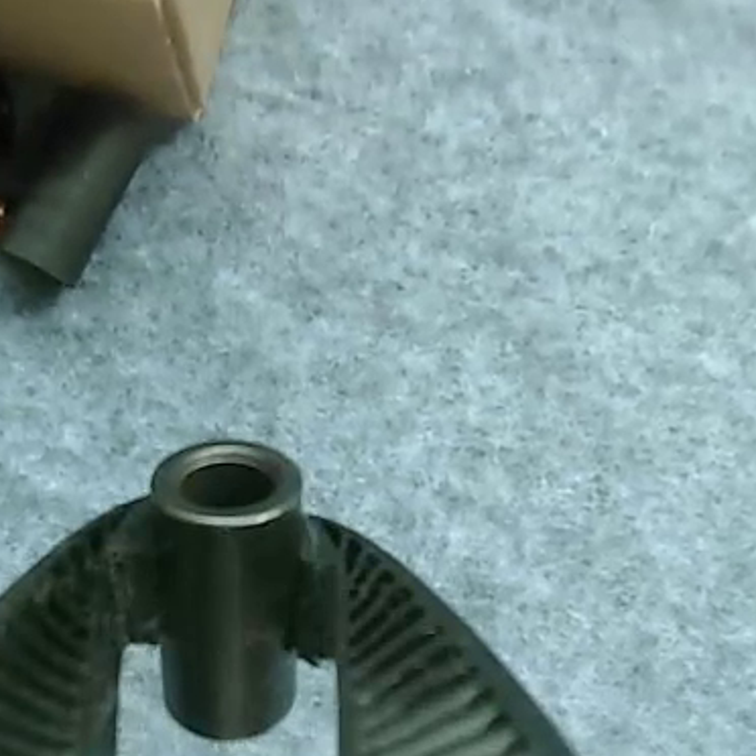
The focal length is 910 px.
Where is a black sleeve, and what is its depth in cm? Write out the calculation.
Pixel: (226, 570)
Edge pixels: (226, 441), (243, 739)
Size in the image = sqrt((243 - 226)^2 + (739 - 441)^2) = 298 px
Actual size: about 3.9 cm
Depth = focal length * actual size / size in the image = 910 * 3.9 / 298 = 11.9 cm
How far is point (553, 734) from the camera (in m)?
0.086
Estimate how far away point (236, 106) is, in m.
0.191
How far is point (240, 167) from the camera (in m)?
0.189
